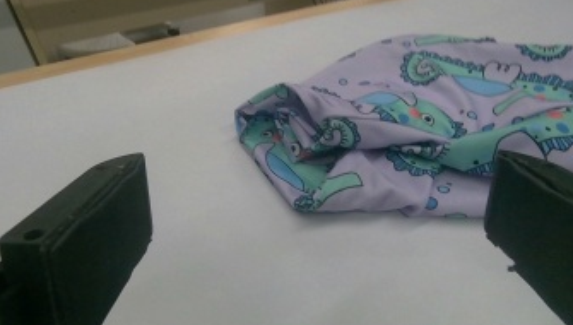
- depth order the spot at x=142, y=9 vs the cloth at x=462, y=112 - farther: the spot at x=142, y=9
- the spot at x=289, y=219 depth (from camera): 0.201 meters
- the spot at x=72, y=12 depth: 1.189 meters
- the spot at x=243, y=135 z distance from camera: 0.251 meters
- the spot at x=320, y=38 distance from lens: 0.404 meters
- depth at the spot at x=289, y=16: 0.518 meters
